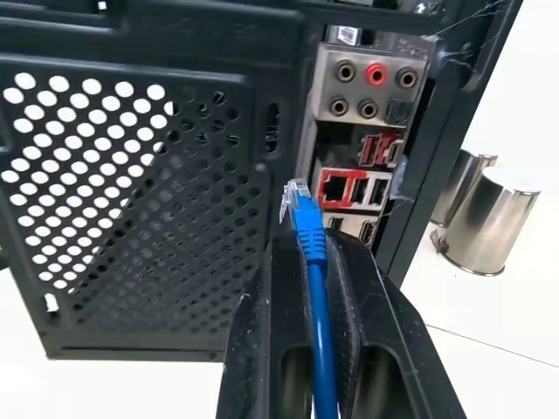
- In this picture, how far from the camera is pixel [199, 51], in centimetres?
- Roughly 11.5 centimetres.
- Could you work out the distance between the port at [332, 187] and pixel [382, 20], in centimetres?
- Roughly 6.4 centimetres in a straight line.
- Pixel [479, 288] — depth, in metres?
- The camera is 0.298 metres from pixel [479, 288].
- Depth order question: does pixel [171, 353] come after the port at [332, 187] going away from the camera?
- yes
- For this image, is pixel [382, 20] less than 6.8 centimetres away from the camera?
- no
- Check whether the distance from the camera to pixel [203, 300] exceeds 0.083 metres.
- yes
